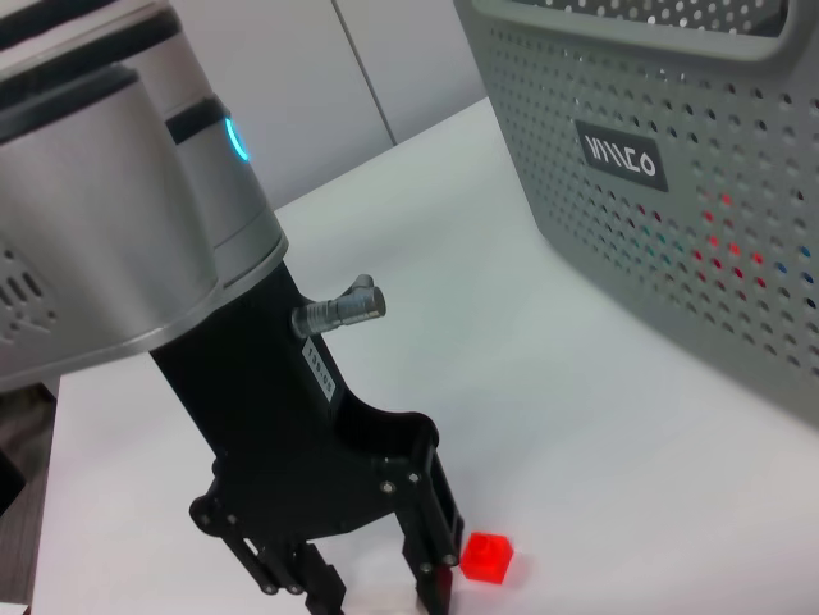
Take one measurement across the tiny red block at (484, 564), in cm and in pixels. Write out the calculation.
Actual span: about 1.7 cm
Endpoints: (480, 580), (494, 535)
Span in pixels = sqrt((494 - 480)^2 + (580 - 535)^2) = 47 px
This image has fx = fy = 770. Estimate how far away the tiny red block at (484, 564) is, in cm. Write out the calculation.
Depth = focal length * actual span / span in pixels = 770 * 1.7 / 47 = 27.9 cm
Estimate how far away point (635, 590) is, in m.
0.27
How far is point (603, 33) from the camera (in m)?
0.25
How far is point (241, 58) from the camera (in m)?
0.64
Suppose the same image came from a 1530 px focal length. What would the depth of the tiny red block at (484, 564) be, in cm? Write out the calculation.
Depth = focal length * actual span / span in pixels = 1530 * 1.7 / 47 = 55.3 cm
